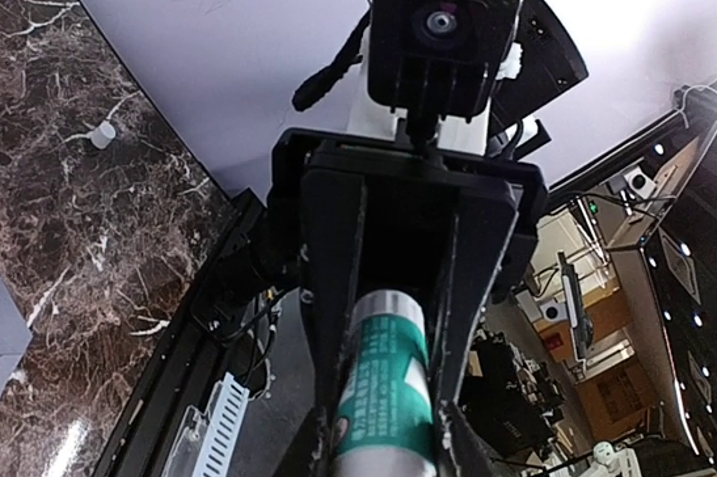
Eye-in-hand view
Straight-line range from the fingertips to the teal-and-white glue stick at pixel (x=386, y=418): 0.9 centimeters.
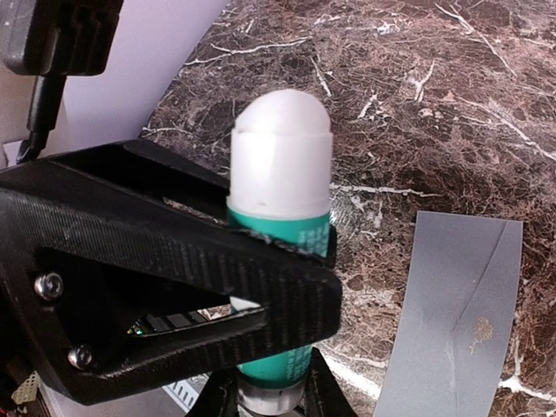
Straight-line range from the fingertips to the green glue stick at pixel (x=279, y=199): 6.5 centimeters.
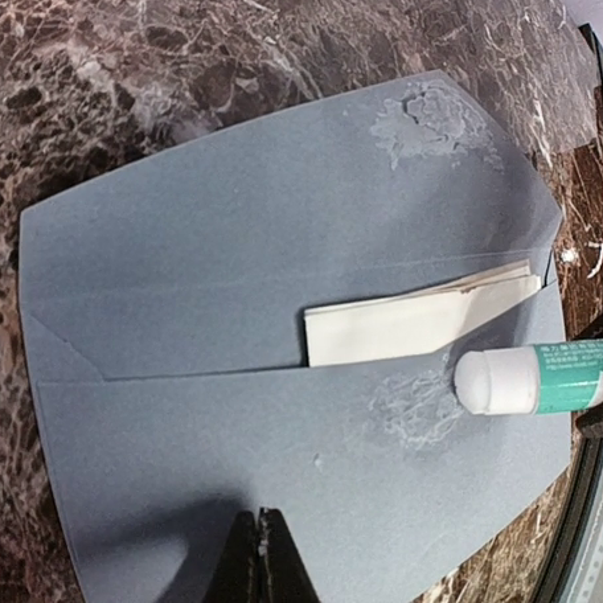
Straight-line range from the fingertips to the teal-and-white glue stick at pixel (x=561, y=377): 9.9 centimeters.
